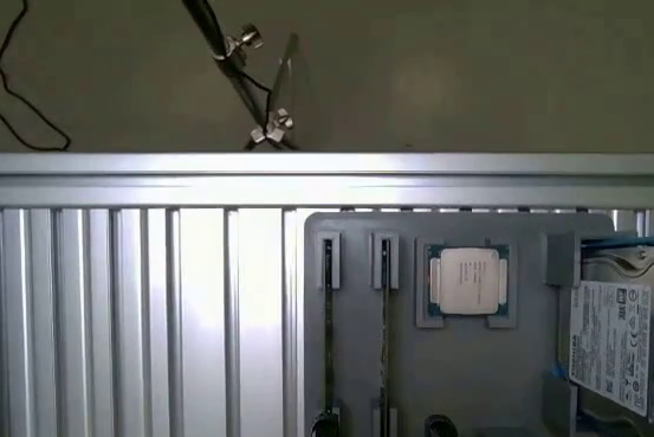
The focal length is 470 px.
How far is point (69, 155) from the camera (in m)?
0.31
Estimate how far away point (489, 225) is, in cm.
30.5
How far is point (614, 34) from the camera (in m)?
1.15
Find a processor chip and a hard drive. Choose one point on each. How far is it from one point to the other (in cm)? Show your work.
Processor chip: at (466, 275), depth ≈ 29.4 cm
Hard drive: at (638, 344), depth ≈ 22.0 cm
Difference in the image plane ≈ 7.1 cm
Depth difference = 29.4 - 22.0 = 7.4 cm
Straight-line distance = √(difference in the image plane² + depth difference²) = √(7.1² + 7.4²) = 10.3 cm
